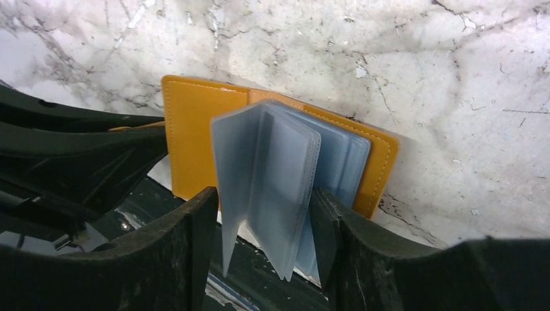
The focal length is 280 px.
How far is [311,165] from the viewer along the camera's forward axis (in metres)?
0.14

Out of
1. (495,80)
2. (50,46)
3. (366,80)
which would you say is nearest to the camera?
(495,80)

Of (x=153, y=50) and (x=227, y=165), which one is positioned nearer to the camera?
(x=227, y=165)

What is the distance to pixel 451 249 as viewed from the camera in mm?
39

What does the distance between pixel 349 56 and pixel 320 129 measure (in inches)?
1.69

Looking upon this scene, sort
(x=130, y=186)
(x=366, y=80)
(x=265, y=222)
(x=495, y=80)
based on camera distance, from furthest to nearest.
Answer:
(x=130, y=186) > (x=265, y=222) > (x=366, y=80) > (x=495, y=80)

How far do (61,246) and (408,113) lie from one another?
0.22 meters

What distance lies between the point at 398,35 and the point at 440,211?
94 millimetres

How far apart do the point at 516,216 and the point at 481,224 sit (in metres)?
0.01

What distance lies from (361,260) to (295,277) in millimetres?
166

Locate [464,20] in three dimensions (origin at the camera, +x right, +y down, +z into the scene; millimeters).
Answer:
(83, -61, 123)

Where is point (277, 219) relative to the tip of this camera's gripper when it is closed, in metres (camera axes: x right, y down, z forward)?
(0.007, 0.018, 0.015)

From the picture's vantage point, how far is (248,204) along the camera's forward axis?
18.5 centimetres

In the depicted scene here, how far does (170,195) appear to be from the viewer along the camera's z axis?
0.881 ft

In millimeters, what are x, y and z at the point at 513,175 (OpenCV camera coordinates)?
(111, 8, 130)

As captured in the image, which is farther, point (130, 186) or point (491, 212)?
point (130, 186)

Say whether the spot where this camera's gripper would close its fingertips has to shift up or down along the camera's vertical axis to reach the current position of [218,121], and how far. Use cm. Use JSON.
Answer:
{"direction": "up", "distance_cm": 3.6}

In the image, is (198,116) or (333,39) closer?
(333,39)

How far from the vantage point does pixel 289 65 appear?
169 millimetres

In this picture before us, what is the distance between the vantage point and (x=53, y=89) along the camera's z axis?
318 millimetres

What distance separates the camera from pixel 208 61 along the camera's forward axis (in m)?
0.20

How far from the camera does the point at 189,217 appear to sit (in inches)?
3.89

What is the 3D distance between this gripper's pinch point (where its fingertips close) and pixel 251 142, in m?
0.03

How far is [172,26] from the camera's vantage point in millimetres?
205

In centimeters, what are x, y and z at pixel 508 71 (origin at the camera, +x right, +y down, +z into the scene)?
(10.1, -3.7, 12.1)

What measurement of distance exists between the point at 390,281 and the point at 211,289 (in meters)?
0.26

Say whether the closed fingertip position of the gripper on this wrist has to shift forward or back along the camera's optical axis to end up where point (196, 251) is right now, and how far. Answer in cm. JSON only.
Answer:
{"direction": "back", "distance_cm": 4.4}
